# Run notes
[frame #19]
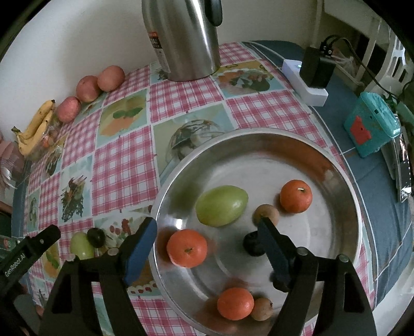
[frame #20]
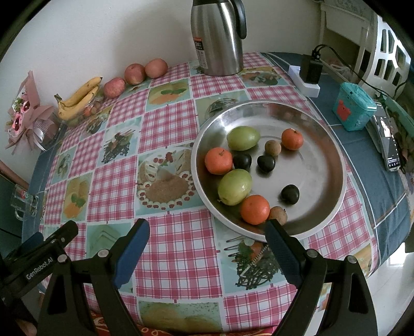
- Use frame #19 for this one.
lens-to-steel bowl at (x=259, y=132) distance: 6.5 inches
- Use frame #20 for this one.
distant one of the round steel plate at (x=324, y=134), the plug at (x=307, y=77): the plug
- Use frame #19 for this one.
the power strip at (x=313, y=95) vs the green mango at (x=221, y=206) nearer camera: the green mango
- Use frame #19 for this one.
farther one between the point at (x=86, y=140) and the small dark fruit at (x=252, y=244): the point at (x=86, y=140)
